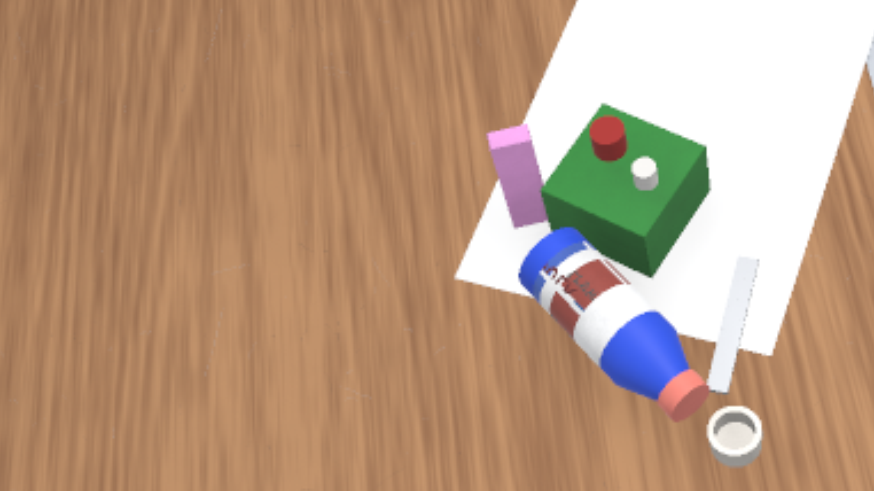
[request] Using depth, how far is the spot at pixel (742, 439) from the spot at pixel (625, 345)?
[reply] approximately 3.5 inches
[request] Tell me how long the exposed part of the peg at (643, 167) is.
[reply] approximately 0.6 inches
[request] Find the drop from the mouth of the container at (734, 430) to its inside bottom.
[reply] approximately 0.6 inches
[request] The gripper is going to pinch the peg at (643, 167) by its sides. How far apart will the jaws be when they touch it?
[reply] approximately 0.6 inches
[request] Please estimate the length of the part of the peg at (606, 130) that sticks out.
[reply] approximately 0.7 inches
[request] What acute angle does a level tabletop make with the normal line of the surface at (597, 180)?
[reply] approximately 90 degrees
